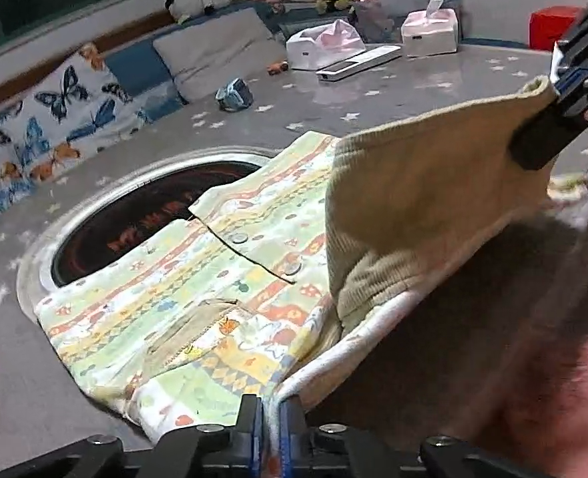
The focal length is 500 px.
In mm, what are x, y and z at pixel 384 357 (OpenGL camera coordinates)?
(49, -63, -258)

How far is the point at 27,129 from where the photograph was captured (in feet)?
6.00

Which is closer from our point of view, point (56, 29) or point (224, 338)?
point (224, 338)

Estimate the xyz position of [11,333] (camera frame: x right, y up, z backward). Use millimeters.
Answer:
(-243, -77, -372)

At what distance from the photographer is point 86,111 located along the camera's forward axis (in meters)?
1.96

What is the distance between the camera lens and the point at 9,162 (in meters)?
1.77

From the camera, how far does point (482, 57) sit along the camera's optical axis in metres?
0.70

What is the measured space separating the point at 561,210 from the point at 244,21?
7.891 feet

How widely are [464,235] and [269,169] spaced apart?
30.6 centimetres

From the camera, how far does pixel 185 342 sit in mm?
288

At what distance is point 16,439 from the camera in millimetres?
264

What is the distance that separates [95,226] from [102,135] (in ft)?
5.38

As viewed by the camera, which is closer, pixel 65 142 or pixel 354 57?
pixel 354 57

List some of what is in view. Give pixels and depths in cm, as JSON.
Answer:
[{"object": "butterfly-print cushion bench", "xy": [34, 137], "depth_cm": 184.2}, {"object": "small blue toy", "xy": [235, 94], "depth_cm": 71.0}, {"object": "remote", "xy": [358, 61], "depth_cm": 76.0}, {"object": "round inset cooktop", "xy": [147, 217], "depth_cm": 49.9}]

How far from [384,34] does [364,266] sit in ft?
6.88

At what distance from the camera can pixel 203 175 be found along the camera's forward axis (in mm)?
553

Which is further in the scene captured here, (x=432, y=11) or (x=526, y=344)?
(x=432, y=11)

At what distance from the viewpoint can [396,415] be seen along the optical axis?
0.740 feet
